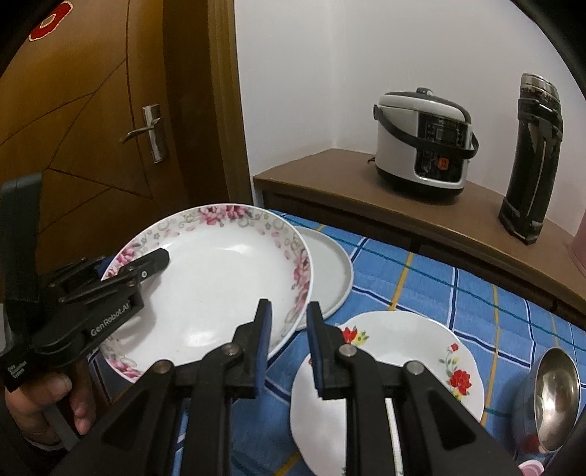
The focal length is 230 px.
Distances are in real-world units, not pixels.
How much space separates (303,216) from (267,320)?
0.384m

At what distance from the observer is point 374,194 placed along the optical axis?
0.389m

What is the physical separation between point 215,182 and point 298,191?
0.611ft

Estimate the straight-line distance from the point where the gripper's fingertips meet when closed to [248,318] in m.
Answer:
0.034

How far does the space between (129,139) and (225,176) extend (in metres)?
0.278

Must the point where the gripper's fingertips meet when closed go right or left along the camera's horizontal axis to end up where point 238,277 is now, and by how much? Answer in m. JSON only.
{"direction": "left", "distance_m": 0.039}

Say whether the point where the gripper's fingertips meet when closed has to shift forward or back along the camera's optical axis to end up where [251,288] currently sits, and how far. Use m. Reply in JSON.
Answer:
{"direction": "forward", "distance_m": 0.033}

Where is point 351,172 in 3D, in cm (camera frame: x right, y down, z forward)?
(15.7, -18.6, 50.1)

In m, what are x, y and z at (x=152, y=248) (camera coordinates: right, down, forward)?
(-0.130, -0.002, 0.190)

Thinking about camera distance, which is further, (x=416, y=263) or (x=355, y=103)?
(x=355, y=103)

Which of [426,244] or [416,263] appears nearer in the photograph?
[416,263]

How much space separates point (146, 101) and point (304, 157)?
1.559ft

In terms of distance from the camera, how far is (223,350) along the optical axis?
74 millimetres

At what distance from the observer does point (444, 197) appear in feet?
1.151

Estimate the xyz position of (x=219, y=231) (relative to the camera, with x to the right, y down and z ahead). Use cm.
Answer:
(-6.3, -1.7, 20.2)

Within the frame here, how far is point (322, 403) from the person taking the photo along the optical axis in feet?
0.494

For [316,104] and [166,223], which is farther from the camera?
[316,104]

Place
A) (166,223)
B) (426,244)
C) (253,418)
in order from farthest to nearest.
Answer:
1. (426,244)
2. (166,223)
3. (253,418)

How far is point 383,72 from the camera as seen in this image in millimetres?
485

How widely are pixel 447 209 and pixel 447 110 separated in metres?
0.186

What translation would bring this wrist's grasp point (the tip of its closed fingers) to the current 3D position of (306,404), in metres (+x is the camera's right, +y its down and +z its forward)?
(0.014, 0.083, 0.014)

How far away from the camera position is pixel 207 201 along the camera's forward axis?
523 millimetres

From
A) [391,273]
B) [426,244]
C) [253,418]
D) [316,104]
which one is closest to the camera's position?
[253,418]

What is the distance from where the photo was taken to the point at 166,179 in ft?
1.695

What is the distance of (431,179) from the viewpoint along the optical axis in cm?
32.7

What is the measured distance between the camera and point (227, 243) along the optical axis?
7.66 inches

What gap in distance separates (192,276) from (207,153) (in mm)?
360
